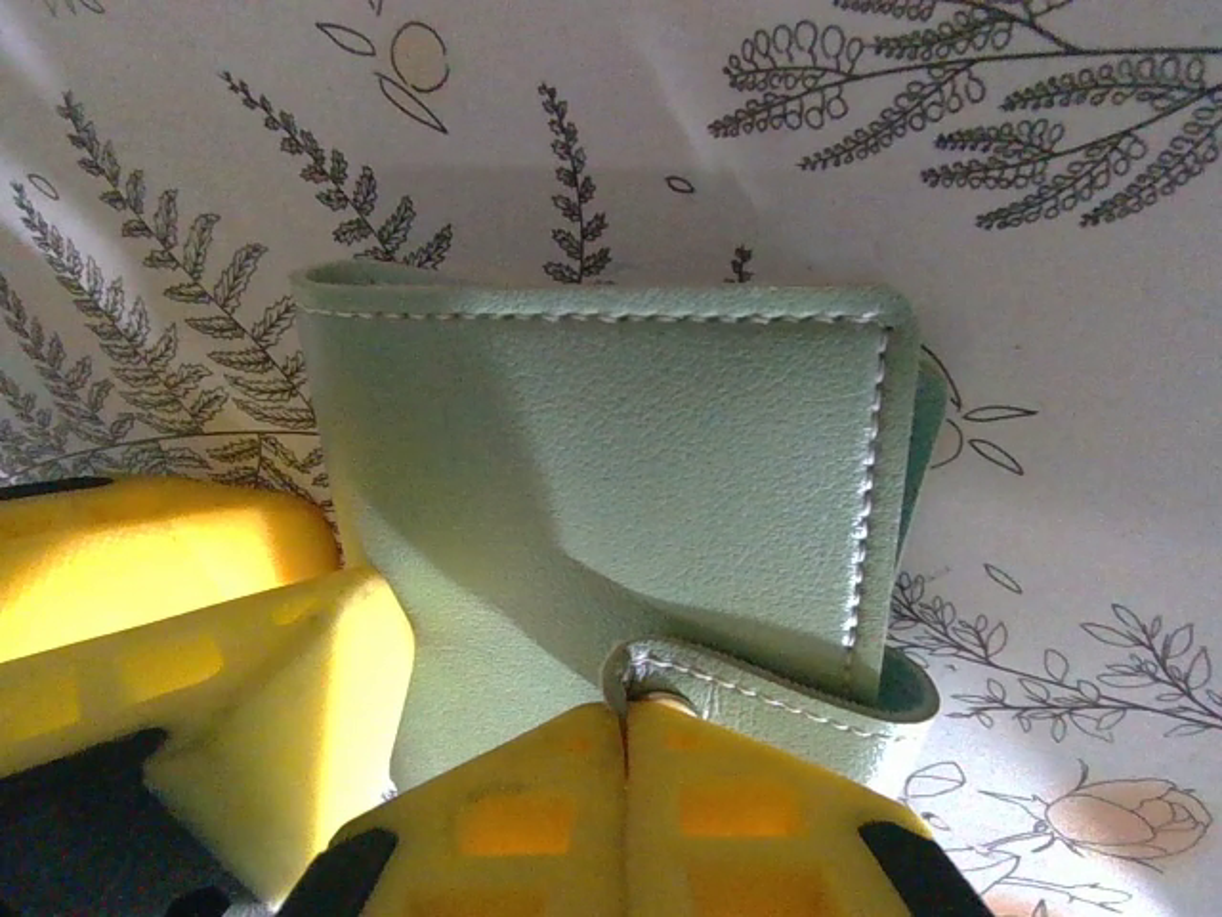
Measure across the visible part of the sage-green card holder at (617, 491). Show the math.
True span ~ 7.2 cm
Edges: (340, 524), (902, 528)
Span in pixels = sqrt((902 - 340)**2 + (528 - 524)**2) = 562 px
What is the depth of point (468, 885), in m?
0.058
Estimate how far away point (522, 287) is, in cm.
8.1
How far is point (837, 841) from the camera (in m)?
0.060
